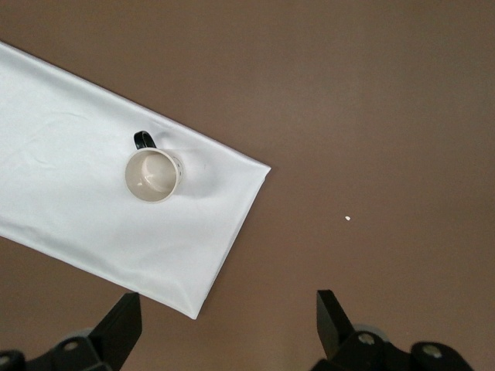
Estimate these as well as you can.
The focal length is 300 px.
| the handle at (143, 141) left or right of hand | left |
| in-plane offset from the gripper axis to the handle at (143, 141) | left by 7 in and up by 4 in |
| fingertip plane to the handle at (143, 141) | 14 in |
